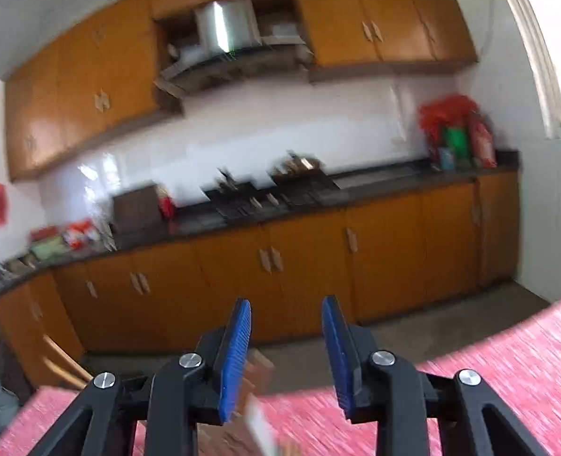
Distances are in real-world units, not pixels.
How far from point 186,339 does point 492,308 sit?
5.937 feet

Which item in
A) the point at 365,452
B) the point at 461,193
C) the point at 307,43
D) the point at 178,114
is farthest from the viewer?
the point at 178,114

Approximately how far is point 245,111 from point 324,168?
651mm

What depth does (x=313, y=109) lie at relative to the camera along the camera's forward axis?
5.919 feet

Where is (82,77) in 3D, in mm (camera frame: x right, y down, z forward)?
(-1341, -1015, 1430)

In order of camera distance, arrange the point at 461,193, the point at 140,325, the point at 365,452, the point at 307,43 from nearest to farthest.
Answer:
the point at 365,452 → the point at 461,193 → the point at 307,43 → the point at 140,325

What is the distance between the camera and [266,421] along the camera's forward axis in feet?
1.208

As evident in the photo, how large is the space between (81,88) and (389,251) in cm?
217.4

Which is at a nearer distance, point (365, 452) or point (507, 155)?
point (365, 452)

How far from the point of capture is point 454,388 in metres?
0.064

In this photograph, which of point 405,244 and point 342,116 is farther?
point 342,116

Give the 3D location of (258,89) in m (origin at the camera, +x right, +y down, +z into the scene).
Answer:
(-0.150, -0.924, 1.787)

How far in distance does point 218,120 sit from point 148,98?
52.0 cm

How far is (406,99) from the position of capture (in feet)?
5.795

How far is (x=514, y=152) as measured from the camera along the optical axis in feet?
4.158

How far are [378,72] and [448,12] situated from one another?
70.6 centimetres

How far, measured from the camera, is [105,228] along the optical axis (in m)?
1.928

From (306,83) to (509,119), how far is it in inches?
52.89

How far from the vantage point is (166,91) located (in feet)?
5.022

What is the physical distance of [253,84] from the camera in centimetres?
178.0

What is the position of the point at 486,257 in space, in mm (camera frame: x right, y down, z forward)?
(1215, 172, 1396)

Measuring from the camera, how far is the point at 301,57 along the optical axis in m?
1.506
